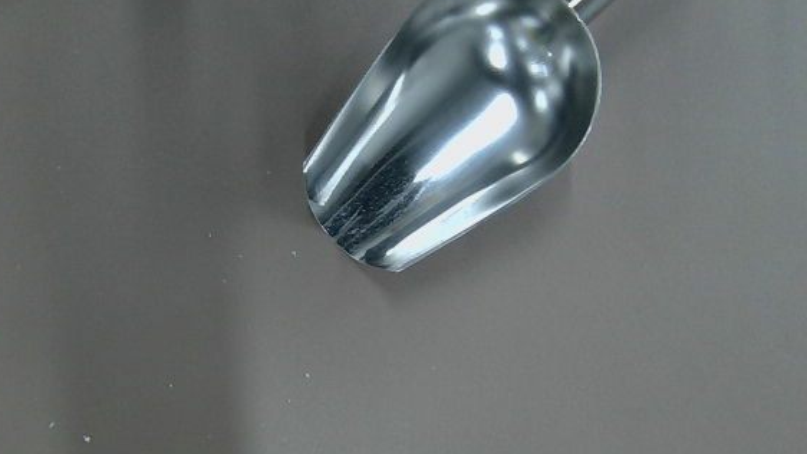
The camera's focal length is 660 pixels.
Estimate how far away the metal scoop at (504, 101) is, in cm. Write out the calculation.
Real size ≈ 9.6 cm
Edge pixels: (406, 23), (572, 154)
Size in pixels = √((572 − 406)² + (154 − 23)²) = 211 px
Distance = focal length × real size / size in pixels = 660 × 9.6 / 211 = 30.0 cm
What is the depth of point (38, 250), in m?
0.339
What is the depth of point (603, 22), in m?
0.339
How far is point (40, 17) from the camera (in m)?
0.335
